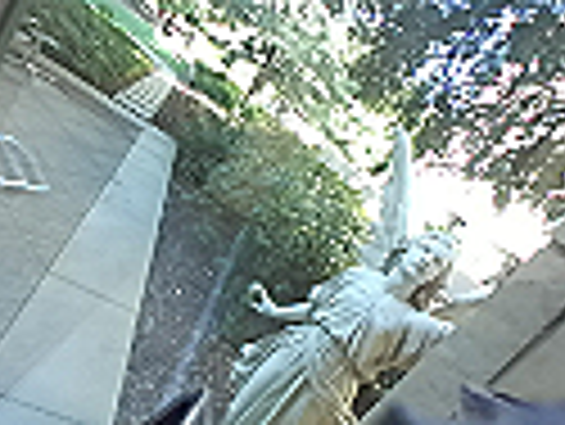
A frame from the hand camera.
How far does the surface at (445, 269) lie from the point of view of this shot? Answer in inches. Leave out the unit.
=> 34.1
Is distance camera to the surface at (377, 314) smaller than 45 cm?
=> no
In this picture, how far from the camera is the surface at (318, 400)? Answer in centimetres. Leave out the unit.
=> 97.7
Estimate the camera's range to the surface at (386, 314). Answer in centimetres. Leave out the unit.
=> 92.0
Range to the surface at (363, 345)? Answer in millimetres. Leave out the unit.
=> 940
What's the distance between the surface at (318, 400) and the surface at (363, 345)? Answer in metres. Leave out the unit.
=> 0.178
